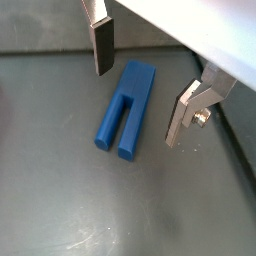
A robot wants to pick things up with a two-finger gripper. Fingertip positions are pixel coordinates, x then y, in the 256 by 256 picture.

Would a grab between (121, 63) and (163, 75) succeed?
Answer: No

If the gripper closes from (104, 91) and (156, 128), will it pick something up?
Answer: Yes

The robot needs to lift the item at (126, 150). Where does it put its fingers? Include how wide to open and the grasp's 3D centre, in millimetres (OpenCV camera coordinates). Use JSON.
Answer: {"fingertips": [[105, 97], [154, 115]], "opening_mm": 60, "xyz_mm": [5, -20, 183]}

